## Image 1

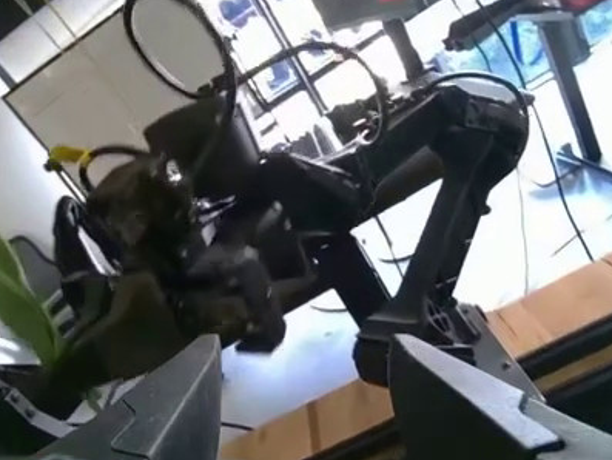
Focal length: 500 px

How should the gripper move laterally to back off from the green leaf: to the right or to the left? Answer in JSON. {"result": "right"}
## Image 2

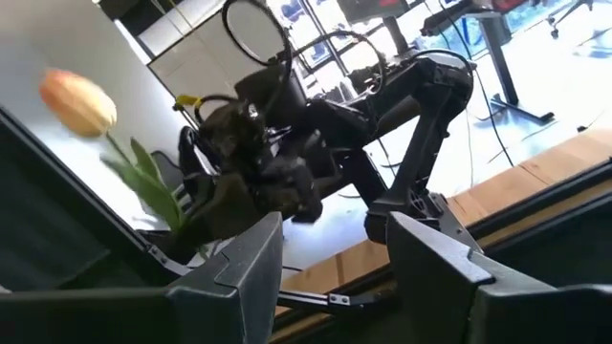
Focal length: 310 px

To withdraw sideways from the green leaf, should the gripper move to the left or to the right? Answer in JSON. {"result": "right"}
